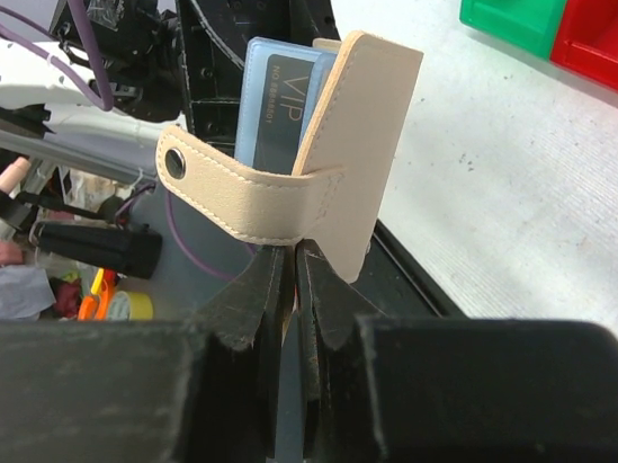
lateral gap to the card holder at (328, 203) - 1.2 cm right
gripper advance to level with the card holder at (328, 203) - 0.8 cm
